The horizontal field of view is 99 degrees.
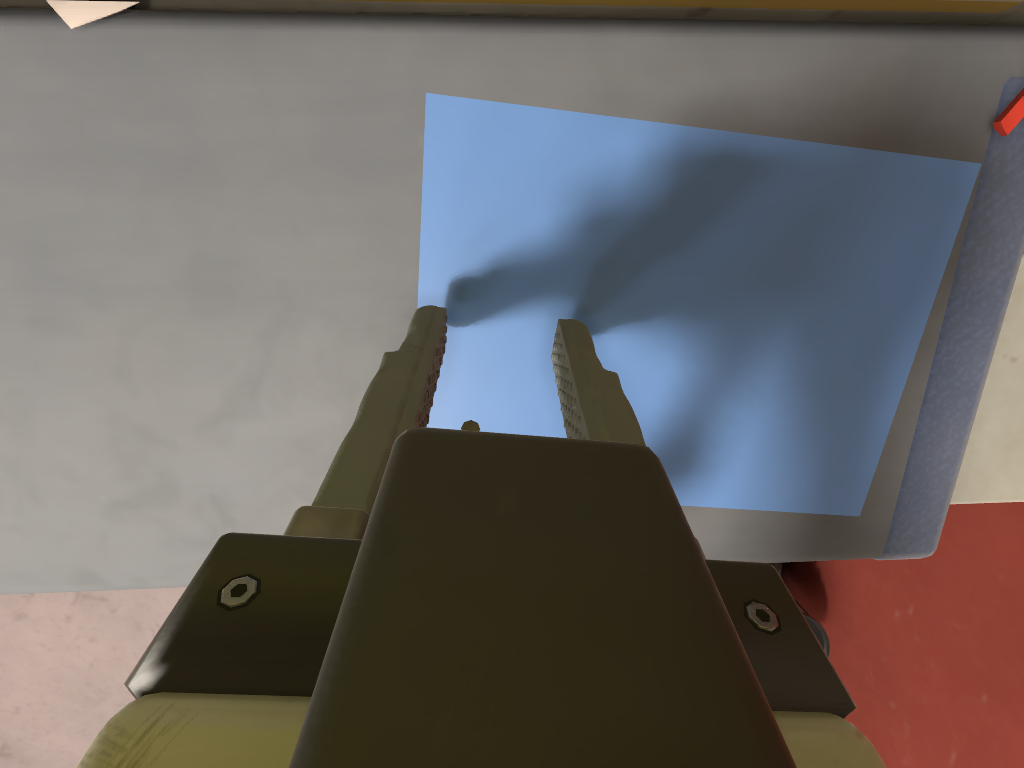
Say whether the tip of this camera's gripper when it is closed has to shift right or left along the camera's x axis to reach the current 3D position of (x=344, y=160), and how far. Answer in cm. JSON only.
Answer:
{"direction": "left", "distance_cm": 5.8}

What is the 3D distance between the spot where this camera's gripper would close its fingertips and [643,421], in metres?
0.079

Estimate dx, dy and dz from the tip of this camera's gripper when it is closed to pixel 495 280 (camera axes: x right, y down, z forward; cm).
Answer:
(-0.2, -2.3, 1.1)

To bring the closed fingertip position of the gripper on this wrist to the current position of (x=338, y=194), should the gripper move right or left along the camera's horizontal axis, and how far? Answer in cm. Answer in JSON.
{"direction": "left", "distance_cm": 6.2}

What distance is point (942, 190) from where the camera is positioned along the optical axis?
17.8cm

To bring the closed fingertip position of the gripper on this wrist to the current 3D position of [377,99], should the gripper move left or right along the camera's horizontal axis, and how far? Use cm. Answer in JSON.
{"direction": "left", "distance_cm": 4.4}

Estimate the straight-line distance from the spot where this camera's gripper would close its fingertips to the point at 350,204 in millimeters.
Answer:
76

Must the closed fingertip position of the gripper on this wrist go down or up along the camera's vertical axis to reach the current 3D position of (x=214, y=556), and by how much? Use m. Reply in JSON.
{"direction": "down", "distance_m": 0.042}

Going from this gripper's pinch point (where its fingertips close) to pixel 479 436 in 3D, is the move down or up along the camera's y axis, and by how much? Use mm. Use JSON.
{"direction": "down", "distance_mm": 25}

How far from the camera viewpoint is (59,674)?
44.43 inches

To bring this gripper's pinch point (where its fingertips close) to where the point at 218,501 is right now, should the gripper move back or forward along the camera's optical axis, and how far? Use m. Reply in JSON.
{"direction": "forward", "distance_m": 0.031}

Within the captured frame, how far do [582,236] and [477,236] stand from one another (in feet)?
0.137

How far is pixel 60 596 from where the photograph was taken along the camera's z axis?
1068 millimetres

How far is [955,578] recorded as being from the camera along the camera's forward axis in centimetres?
71.8

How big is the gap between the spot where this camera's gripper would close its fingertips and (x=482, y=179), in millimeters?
59

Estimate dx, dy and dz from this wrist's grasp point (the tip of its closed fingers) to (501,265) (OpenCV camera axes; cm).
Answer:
(0.0, -2.8, 0.9)

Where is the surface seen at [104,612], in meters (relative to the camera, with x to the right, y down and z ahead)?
(-1.006, 0.564, 1.086)

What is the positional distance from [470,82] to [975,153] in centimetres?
20.1

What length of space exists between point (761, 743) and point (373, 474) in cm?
7.2

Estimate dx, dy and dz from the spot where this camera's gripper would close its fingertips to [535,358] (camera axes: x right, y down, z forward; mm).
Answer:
(14, 9, 20)
